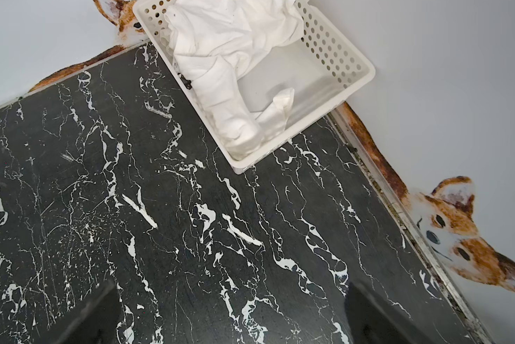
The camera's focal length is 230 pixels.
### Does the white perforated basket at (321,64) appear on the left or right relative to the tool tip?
right

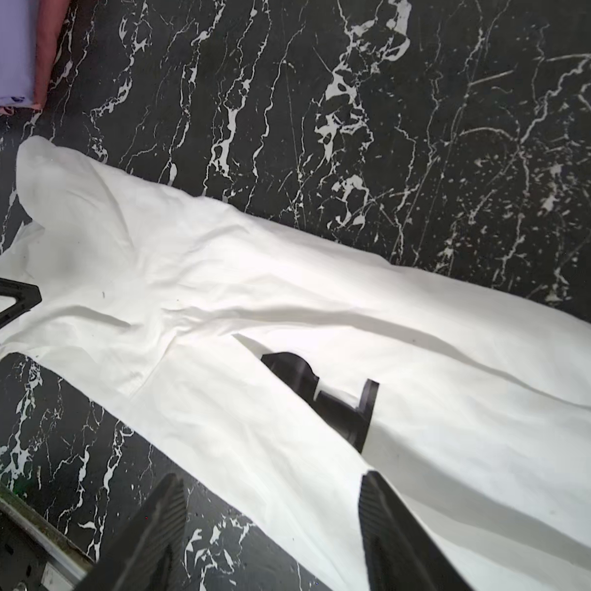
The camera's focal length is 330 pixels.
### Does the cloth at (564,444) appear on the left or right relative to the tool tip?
right

